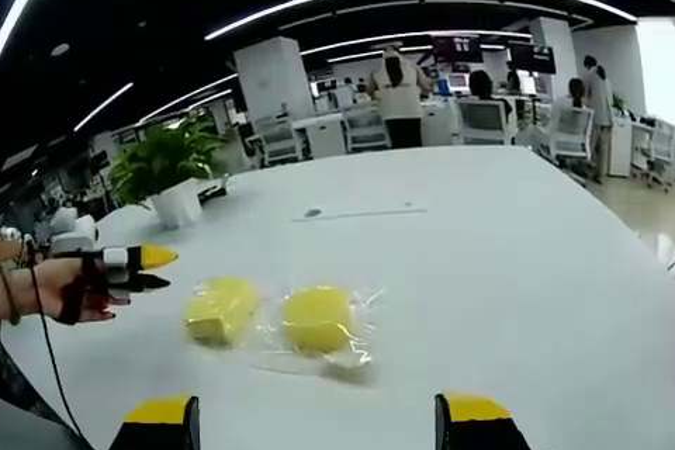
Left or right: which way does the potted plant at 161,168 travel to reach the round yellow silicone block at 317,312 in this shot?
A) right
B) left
A) right

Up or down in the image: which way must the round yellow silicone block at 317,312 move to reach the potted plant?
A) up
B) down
A) up

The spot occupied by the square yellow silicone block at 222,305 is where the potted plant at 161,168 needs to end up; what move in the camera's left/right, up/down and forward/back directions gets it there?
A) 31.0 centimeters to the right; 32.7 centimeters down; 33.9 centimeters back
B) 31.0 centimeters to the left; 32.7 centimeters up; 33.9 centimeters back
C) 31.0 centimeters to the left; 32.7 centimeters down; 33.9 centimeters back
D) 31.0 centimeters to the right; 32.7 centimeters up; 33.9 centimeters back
A) 31.0 centimeters to the right; 32.7 centimeters down; 33.9 centimeters back

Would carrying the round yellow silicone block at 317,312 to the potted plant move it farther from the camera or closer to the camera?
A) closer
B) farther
B) farther

